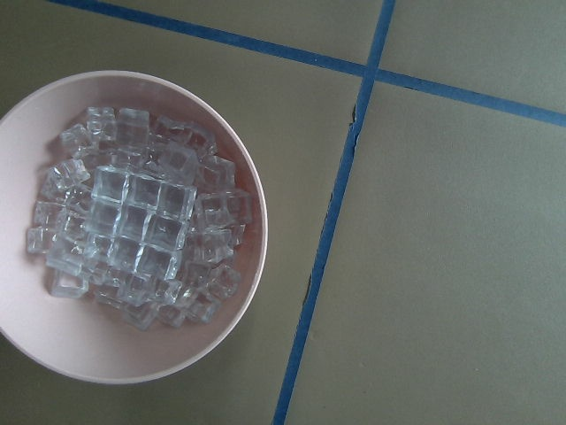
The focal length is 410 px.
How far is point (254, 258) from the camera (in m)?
0.286
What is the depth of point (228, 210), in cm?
30.3
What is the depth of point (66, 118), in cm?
29.8
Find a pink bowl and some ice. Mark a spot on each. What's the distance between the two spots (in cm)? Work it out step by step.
Pink bowl: pixel (80, 338), depth ≈ 30.2 cm
Ice: pixel (40, 236), depth ≈ 31.2 cm
Gap across the image ≈ 8.3 cm
Depth gap = 31.2 - 30.2 = 1.0 cm
Distance = √(gap across the image² + depth gap²) = √(8.3² + 1.0²) = 8.4 cm
